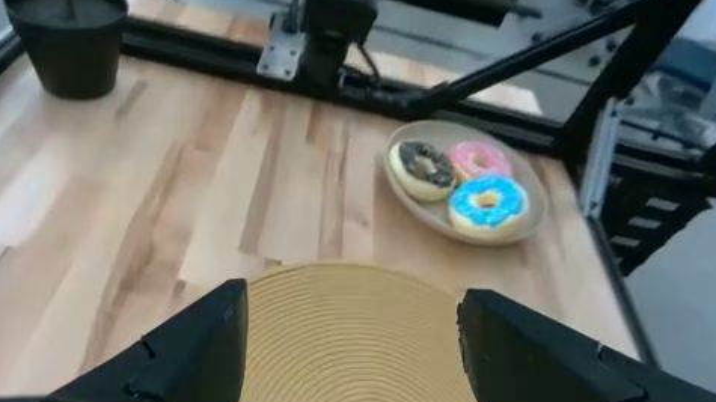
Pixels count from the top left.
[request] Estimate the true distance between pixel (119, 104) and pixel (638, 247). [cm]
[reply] 79.6 centimeters
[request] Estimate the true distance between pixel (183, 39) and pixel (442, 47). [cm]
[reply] 200.0 centimeters
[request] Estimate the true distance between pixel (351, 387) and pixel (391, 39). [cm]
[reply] 218.8 centimeters
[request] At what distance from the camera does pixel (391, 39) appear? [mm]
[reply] 2367 millimeters
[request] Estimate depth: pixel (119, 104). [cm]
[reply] 54.9 centimeters
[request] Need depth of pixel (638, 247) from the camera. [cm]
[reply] 81.9 centimeters
